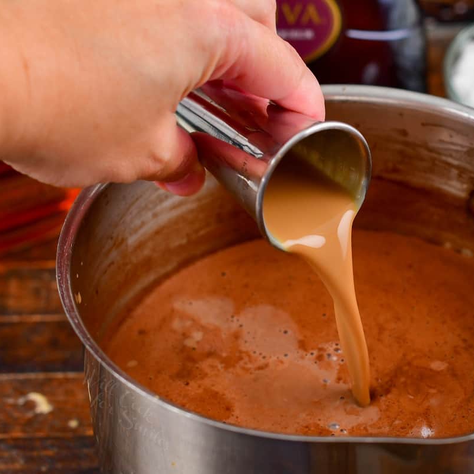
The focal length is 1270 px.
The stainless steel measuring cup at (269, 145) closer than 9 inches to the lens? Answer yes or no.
No.
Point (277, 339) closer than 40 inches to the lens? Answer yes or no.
Yes.
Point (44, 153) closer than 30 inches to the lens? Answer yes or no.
Yes.
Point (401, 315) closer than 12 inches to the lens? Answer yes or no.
No.
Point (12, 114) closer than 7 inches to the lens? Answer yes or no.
No.
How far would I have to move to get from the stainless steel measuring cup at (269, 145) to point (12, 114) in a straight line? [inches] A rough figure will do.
It's about 3 inches.
